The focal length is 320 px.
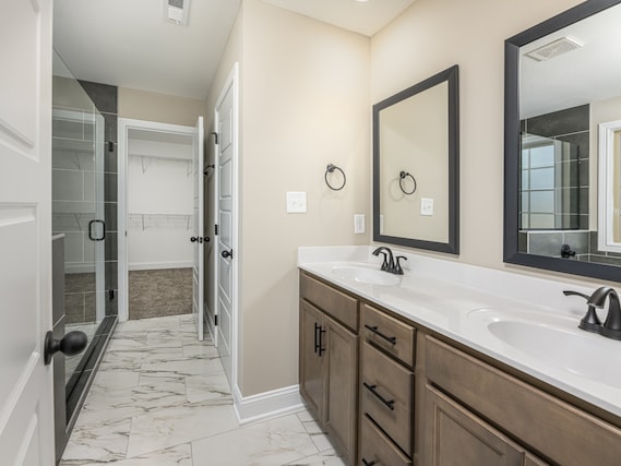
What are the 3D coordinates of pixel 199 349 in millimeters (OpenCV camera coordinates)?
(-1011, 1057, 2860)

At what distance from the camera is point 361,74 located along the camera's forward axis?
7.31 ft

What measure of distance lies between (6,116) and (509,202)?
162cm

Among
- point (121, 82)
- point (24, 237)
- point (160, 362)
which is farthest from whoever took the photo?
point (121, 82)

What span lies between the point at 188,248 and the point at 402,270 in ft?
16.5

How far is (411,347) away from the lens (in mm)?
1125

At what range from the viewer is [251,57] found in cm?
187

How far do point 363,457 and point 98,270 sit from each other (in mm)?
2797

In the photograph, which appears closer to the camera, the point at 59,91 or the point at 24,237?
the point at 24,237

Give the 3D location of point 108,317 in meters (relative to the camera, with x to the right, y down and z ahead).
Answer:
(-2.09, 0.87, 3.22)

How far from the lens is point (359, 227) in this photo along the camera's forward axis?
225 centimetres

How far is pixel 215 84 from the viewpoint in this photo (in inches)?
115

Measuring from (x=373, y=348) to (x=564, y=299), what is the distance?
723 millimetres

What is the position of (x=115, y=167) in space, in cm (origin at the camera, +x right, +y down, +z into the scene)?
(-204, -68, 326)

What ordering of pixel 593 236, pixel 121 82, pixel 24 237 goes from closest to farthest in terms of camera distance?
1. pixel 24 237
2. pixel 593 236
3. pixel 121 82

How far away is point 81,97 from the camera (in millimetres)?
2501

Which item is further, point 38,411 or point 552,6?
point 552,6

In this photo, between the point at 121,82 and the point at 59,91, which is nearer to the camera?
the point at 59,91

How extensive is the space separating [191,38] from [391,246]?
212 centimetres

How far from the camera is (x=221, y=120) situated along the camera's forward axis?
2566 mm

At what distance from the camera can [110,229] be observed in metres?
3.27

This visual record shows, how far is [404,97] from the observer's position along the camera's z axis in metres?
1.95

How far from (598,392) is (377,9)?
83.6 inches
